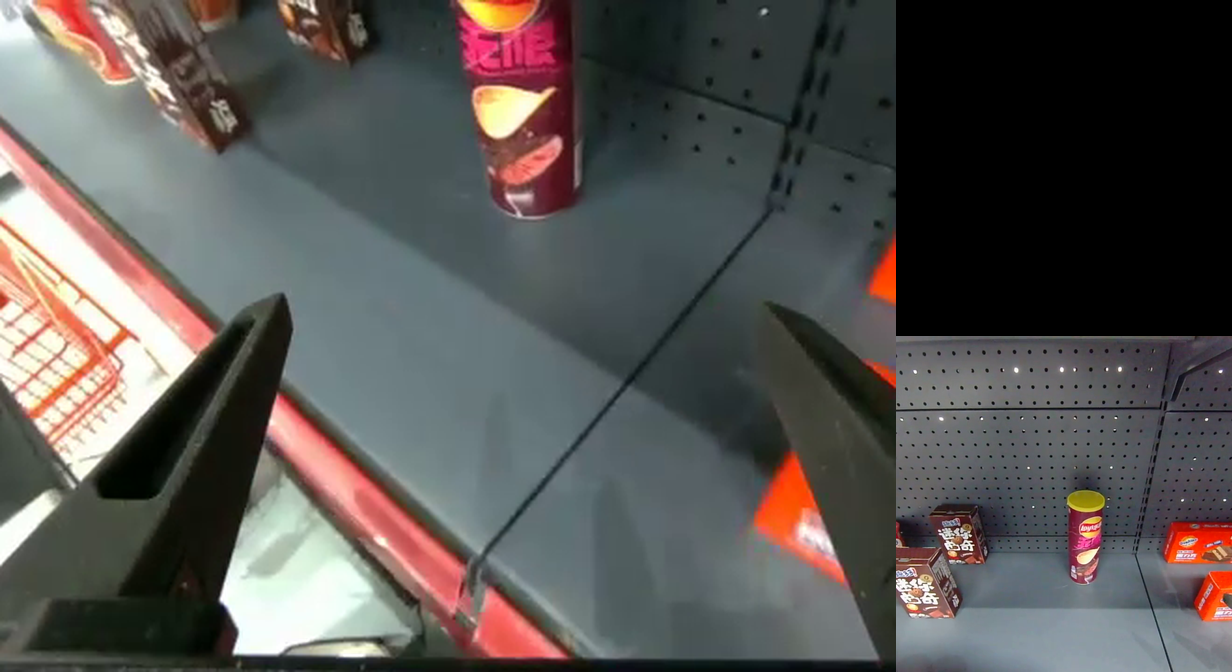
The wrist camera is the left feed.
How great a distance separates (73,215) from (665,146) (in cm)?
47.4

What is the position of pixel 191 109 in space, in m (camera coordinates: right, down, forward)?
(-0.190, -0.169, 0.470)

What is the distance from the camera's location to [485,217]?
1.346 ft

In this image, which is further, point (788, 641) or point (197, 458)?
point (788, 641)

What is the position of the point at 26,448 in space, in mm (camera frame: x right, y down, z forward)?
(-321, 87, 492)

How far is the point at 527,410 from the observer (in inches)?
12.91

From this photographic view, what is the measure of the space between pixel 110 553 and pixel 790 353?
0.346 feet

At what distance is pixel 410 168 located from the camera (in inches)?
17.72

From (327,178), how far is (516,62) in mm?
204

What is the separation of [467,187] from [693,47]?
0.541ft

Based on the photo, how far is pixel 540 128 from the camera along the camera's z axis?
33.5cm

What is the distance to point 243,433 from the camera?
0.332 ft

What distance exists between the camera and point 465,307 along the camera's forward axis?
0.38 meters

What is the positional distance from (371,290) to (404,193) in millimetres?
84

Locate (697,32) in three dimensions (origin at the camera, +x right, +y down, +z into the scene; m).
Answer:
(0.133, -0.162, 0.320)

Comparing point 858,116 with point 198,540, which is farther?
point 858,116

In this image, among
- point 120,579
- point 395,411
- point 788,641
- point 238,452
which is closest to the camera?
point 120,579

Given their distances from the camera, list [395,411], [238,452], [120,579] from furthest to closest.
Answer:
[395,411]
[238,452]
[120,579]

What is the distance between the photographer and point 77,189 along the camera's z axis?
0.54 meters

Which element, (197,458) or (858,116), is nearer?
(197,458)

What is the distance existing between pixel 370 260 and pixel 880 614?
36.1 cm

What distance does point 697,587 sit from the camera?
263 millimetres

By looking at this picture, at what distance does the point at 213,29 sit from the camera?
609mm
